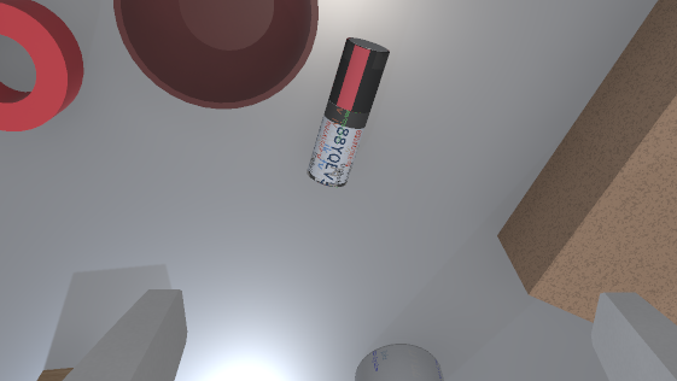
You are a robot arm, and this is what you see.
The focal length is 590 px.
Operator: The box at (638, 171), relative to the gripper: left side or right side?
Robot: right
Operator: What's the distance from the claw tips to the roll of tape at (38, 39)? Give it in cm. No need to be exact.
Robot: 21 cm
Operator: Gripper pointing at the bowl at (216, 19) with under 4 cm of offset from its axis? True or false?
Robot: false
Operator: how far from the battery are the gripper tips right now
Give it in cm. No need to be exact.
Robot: 15 cm
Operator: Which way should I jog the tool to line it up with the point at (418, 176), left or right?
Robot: right
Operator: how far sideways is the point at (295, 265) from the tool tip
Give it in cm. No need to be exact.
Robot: left 4 cm
